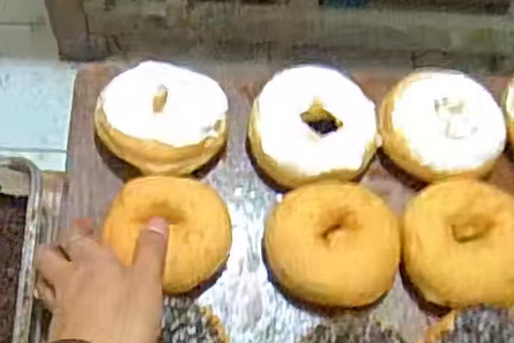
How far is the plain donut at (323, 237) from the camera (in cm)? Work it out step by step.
Edge pixels: (262, 245), (401, 245)
Physical size ≈ 10.2 cm
Size in pixels = 401 - 262 = 139 px
Focal length ≈ 750 px
Depth = focal length * physical size / size in pixels = 750 * 10.2 / 139 = 55.0 cm
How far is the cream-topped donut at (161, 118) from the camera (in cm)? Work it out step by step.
Edge pixels: (93, 116), (228, 116)
Physical size ≈ 10.9 cm
Size in pixels = 228 - 93 = 135 px
Depth = focal length * physical size / size in pixels = 750 * 10.9 / 135 = 60.6 cm
